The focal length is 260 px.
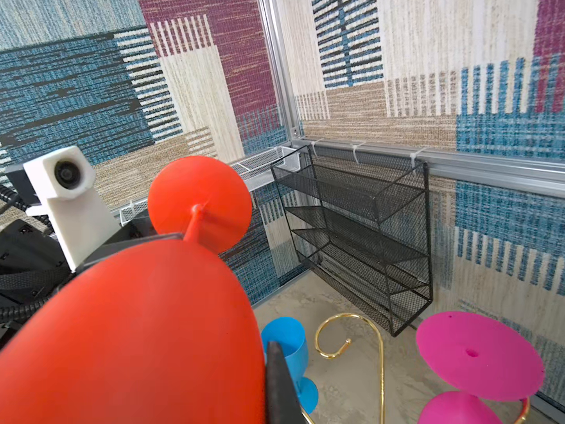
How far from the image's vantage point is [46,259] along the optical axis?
22.4 centimetres

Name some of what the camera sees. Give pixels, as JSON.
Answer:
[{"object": "pink wine glass", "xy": [477, 361]}]

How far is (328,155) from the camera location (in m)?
0.642

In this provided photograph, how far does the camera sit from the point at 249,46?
663 millimetres

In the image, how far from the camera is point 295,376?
0.473 m

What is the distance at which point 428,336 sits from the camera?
0.762 feet

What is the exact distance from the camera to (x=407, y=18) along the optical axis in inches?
16.36

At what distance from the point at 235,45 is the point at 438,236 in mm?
610

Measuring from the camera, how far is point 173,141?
619 mm

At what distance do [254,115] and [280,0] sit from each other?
0.827 feet

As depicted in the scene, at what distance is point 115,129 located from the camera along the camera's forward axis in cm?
54.8

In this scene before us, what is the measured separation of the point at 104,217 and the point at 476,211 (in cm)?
53.5

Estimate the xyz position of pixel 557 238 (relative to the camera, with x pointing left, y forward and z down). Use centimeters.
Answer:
(-37.6, 39.3, 3.4)

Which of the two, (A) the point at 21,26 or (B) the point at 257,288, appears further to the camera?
(B) the point at 257,288

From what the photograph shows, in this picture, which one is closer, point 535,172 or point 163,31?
point 535,172

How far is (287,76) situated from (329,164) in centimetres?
25.5

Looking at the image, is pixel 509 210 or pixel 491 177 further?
pixel 509 210

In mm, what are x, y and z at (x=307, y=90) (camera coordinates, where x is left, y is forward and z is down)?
(-61, 671, -285)
